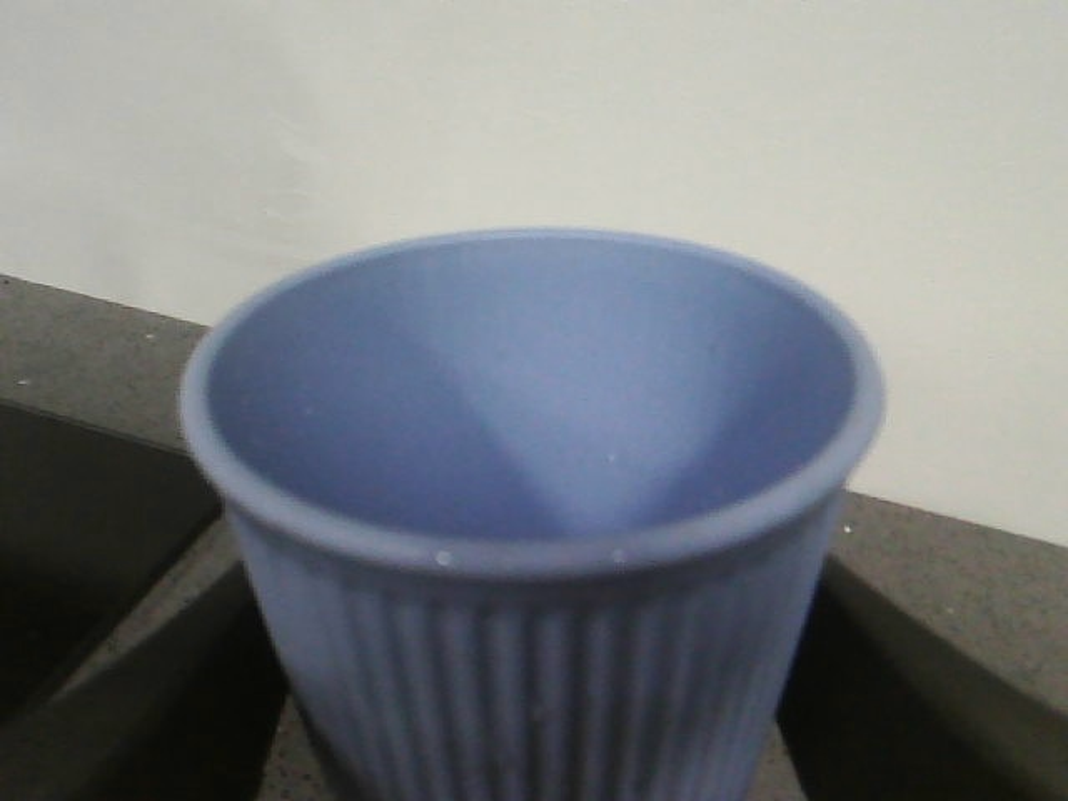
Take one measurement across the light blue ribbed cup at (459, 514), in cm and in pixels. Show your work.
Physical size ≈ 5.9 cm
Opposite edges: (229, 514), (835, 514)
Size in the image = 835 - 229 = 606 px
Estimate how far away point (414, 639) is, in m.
0.070
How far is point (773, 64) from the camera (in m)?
0.320
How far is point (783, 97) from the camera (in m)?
0.323
